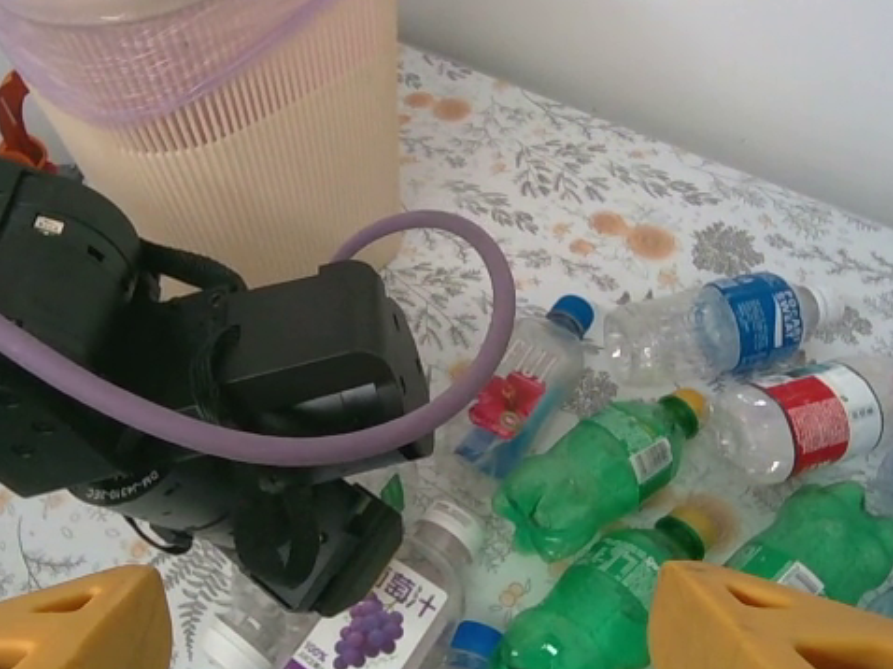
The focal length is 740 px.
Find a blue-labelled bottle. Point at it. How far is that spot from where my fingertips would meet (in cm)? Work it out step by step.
Where the fingertips would meet: pixel (410, 601), depth ≈ 9.4 cm
Blue-labelled bottle: pixel (742, 324), depth ≈ 48.5 cm
Ahead = object depth − fingertip depth = 48.5 − 9.4 = 39.1 cm
Right of the fingertips ≈ 22.2 cm
Down from the fingertips ≈ -4.0 cm
Distance = √(ahead² + right² + down²) = √(39.1² + 22.2² + (-4.0)²) = 45.1 cm
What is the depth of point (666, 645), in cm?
8.9
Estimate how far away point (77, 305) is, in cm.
20.0
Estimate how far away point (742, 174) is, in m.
0.661
